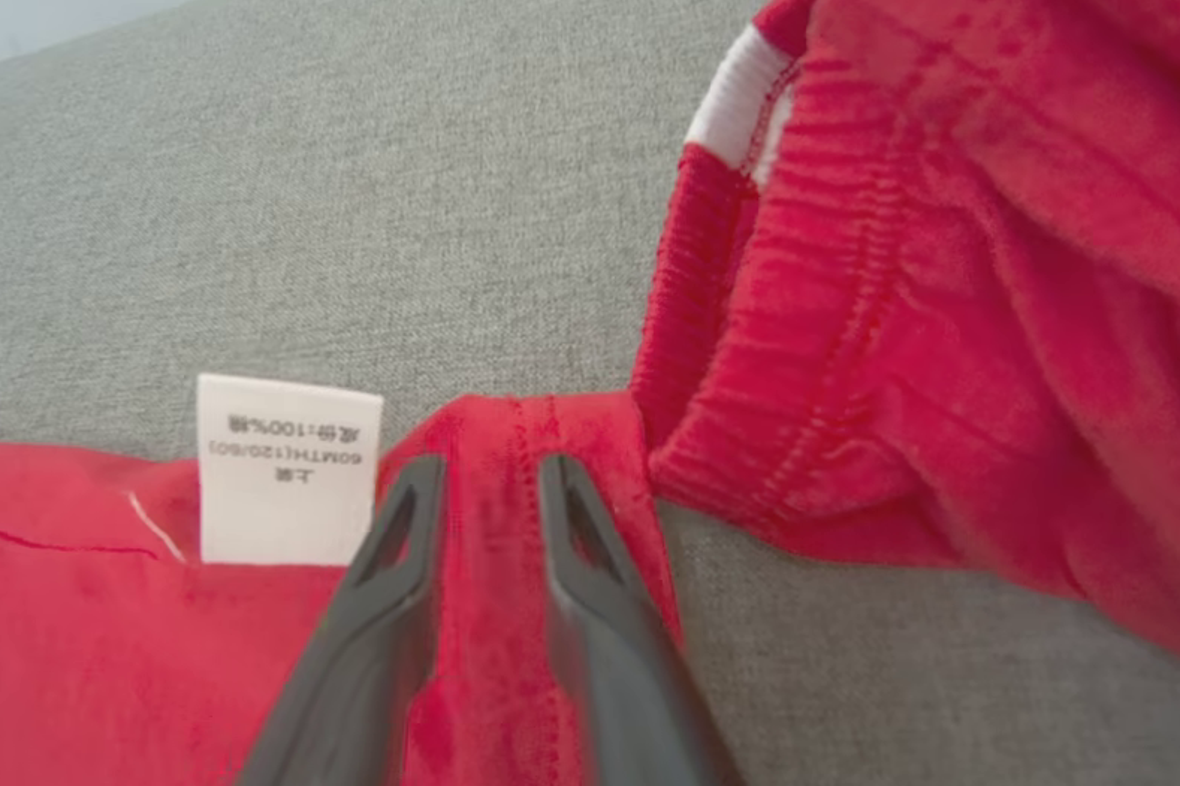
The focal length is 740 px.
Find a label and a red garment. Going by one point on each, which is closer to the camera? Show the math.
Label: pixel (289, 435), depth ≈ 10.7 cm
Red garment: pixel (1061, 338), depth ≈ 6.8 cm
Depths: 6.8 < 10.7
Answer: red garment
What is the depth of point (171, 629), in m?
0.124
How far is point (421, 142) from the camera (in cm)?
17.2
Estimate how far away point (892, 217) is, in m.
0.079
